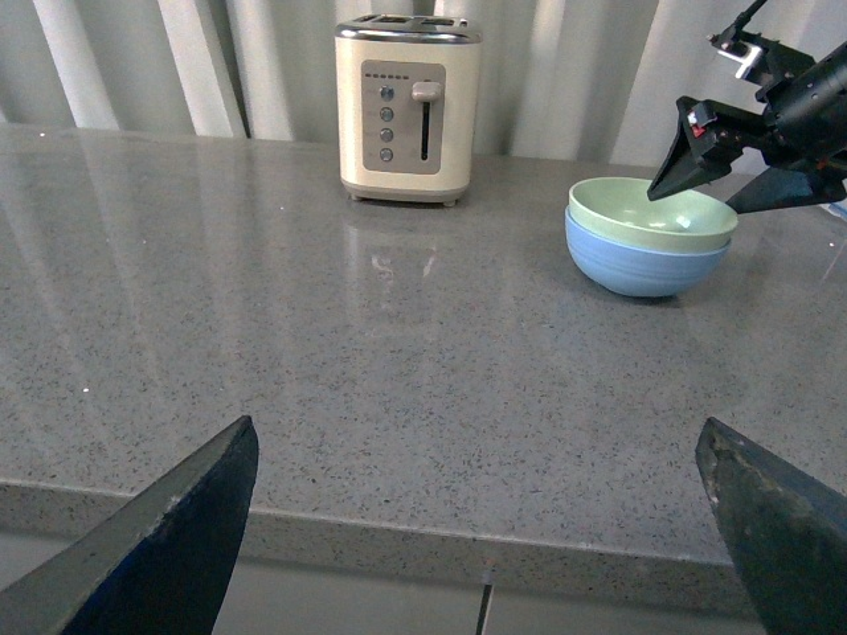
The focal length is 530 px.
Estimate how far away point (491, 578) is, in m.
0.259
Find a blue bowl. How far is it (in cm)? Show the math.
Location: (643, 263)
Edges: (568, 245), (707, 275)
Apparent size = √((707 − 568)² + (275 − 245)²) = 142 px
Real size ≈ 11.0 cm
Distance from the camera = focal length × real size / apparent size = 530 × 11.0 / 142 = 41.1 cm
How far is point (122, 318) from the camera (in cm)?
39.6
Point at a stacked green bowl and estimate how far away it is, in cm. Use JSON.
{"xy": [653, 211], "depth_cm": 49.9}
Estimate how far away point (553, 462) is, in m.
0.291
